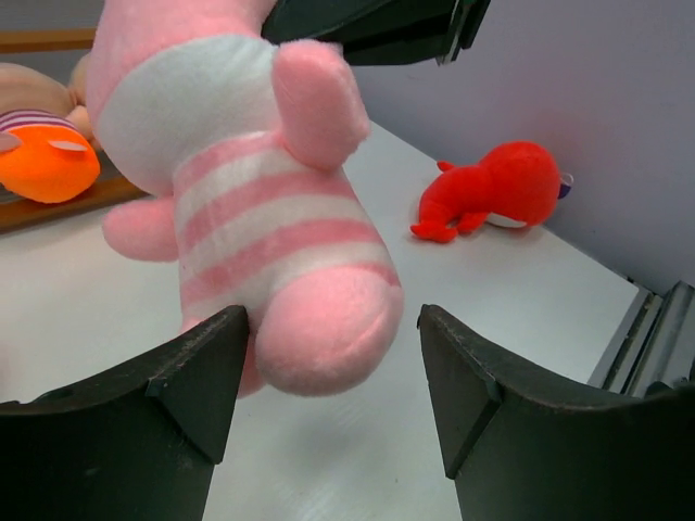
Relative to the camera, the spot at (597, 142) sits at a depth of 54.4 centimeters.
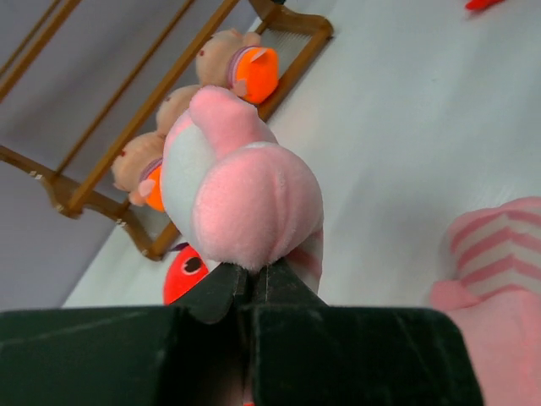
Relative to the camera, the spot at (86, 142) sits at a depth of 56.4 centimeters.
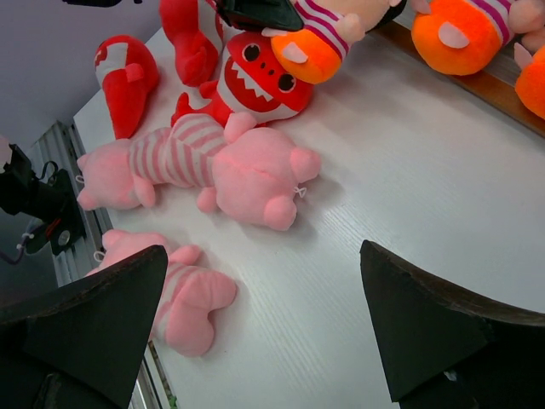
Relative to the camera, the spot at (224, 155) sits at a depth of 38.0 centimeters.
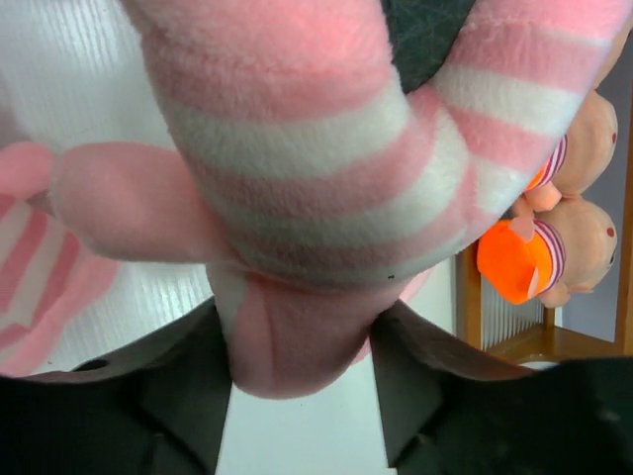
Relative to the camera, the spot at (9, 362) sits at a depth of 18.1 centimeters.
